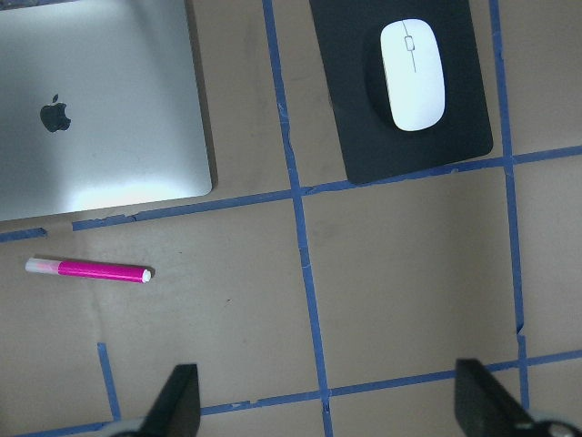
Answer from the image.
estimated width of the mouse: 5.8 cm
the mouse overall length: 11.2 cm
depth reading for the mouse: 42.5 cm
